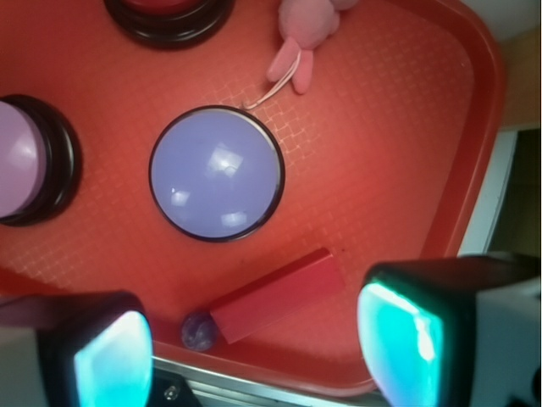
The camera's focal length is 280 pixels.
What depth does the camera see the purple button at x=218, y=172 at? Approx. 151 millimeters
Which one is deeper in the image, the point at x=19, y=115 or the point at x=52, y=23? The point at x=52, y=23
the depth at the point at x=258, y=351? Approx. 198 millimeters
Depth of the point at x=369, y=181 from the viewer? Approx. 190 millimeters
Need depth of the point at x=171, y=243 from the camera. Approx. 190 millimeters
